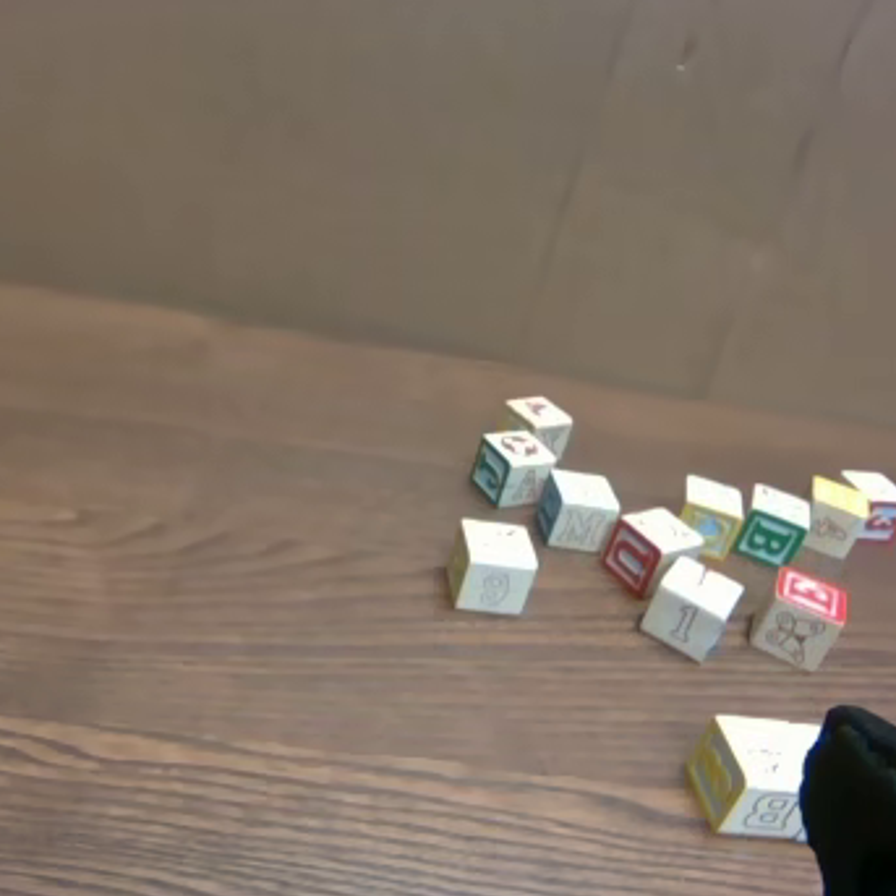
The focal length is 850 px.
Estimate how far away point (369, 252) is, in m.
0.593
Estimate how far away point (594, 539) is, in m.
0.429
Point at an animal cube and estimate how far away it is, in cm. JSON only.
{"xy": [492, 565], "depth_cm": 36.1}
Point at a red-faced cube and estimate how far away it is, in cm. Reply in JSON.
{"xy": [654, 539], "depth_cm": 39.8}
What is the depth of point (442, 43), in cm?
52.2
